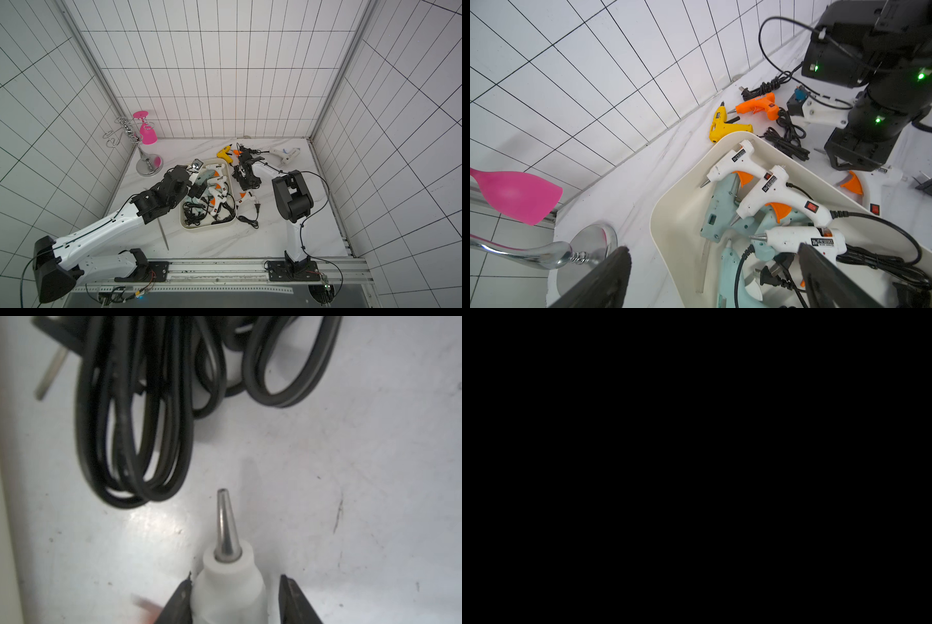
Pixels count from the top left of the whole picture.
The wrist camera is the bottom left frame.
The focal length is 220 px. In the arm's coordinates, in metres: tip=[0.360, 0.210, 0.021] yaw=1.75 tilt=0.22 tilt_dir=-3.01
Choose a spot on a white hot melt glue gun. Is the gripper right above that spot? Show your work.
White hot melt glue gun: pixel (232, 610)
Spot straight below the gripper: (239, 591)
Gap right in the picture ≈ -0.003 m
Gap up in the picture ≈ 0.008 m (measured parallel to the ground, though from here the point appears below the landing spot)
Picture right, in the arm's axes = (cos(yaw), sin(yaw)) = (cos(1.75), sin(1.75)) = (-0.178, 0.984)
Picture up, in the arm's axes = (-sin(yaw), cos(yaw)) = (-0.984, -0.178)
Move = gap right * picture right + gap up * picture up = -0.003 * (-0.178, 0.984) + 0.008 * (-0.984, -0.178) = (-0.007, -0.004) m
New position = tip + move = (0.360, 0.210) + (-0.007, -0.004) = (0.353, 0.206) m
Length of the move = sqrt((-0.007)^2 + (-0.004)^2) = 0.008 m
Lined up (within 0.02 m)? 0.008 < 0.02, so yes
